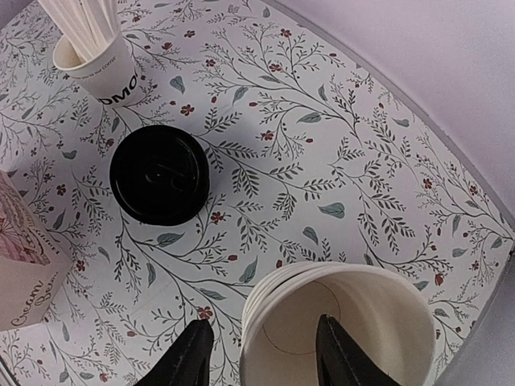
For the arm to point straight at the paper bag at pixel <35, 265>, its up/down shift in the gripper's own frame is 3 inches down.
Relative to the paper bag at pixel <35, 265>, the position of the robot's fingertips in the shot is lower.
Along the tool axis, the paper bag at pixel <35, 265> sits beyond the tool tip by 4 inches.
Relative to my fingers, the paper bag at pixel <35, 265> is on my left.
